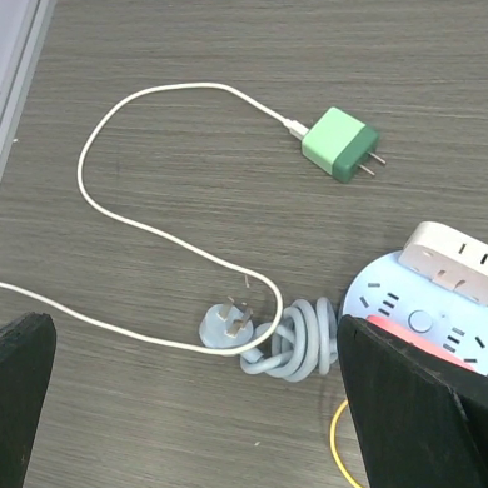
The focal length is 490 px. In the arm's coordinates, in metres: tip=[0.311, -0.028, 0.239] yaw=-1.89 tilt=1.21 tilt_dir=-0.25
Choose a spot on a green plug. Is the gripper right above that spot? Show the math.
Green plug: pixel (339, 142)
Spot straight below the gripper: (257, 388)
Offset right in the image ≈ 0.072 m
Offset up in the image ≈ 0.175 m
Image right, in the arm's axes = (cos(yaw), sin(yaw)) = (cos(-1.89), sin(-1.89)) = (-0.314, -0.949)
Image up, in the arm's axes = (-sin(yaw), cos(yaw)) = (0.949, -0.314)
Move = offset right · image right + offset up · image up = 0.072 · (-0.314, -0.949) + 0.175 · (0.949, -0.314) = (0.143, -0.123) m
Goal = tip + move = (0.311, -0.028) + (0.143, -0.123) = (0.454, -0.151) m
Length of the move = √(0.143² + (-0.123)²) = 0.189 m
Lined up (within 0.02 m)? 0.189 ≥ 0.02, so no
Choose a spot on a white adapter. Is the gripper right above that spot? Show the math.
White adapter: pixel (459, 263)
Spot straight below the gripper: (257, 388)
Offset right in the image ≈ 0.123 m
Offset up in the image ≈ 0.058 m
Image right, in the arm's axes = (cos(yaw), sin(yaw)) = (cos(-1.89), sin(-1.89)) = (-0.314, -0.949)
Image up, in the arm's axes = (-sin(yaw), cos(yaw)) = (0.949, -0.314)
Move = offset right · image right + offset up · image up = 0.123 · (-0.314, -0.949) + 0.058 · (0.949, -0.314) = (0.016, -0.135) m
Goal = tip + move = (0.311, -0.028) + (0.016, -0.135) = (0.327, -0.163) m
Length of the move = √(0.016² + (-0.135)²) = 0.136 m
Lined up (within 0.02 m)? 0.136 ≥ 0.02, so no
